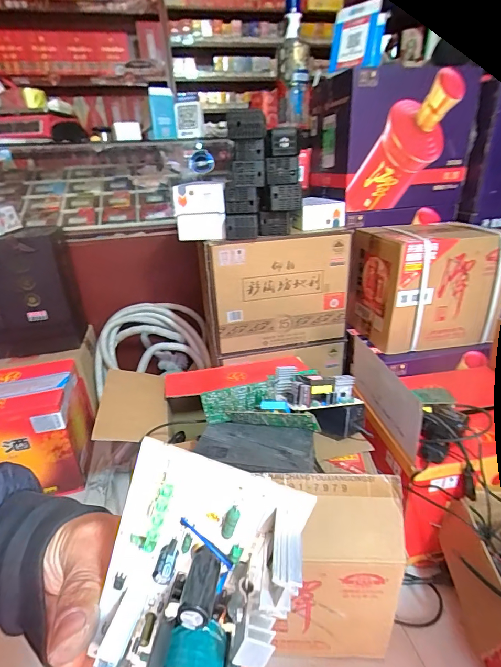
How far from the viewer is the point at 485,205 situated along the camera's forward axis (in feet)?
3.38

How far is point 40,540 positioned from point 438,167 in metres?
1.15

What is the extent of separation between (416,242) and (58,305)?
3.241 ft

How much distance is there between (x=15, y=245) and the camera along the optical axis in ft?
3.18

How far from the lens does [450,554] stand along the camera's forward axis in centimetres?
68.6

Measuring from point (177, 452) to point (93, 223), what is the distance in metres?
1.24

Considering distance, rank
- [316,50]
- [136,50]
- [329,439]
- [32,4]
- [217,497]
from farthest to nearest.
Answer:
[316,50], [136,50], [32,4], [329,439], [217,497]

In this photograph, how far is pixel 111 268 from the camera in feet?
4.21

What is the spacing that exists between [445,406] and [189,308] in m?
0.92

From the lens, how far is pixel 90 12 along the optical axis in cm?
174.6

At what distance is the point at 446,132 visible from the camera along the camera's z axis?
0.94 metres

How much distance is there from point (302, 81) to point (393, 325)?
0.82 metres

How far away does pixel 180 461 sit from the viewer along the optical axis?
0.14 metres

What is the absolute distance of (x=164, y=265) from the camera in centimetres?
129.6

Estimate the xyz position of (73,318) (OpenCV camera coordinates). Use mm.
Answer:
(-546, -46, 1117)

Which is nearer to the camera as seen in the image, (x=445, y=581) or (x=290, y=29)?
(x=445, y=581)

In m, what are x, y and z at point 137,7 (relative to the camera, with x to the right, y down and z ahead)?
(-0.528, -1.520, 1.683)

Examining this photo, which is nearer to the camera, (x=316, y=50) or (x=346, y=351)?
(x=346, y=351)

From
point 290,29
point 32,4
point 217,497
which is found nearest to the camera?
point 217,497

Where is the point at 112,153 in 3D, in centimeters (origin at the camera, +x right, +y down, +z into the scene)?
(-78.0, -101.7, 204.3)

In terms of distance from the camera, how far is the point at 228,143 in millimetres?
1190

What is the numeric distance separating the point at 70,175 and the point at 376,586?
1.55m

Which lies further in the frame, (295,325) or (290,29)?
(290,29)
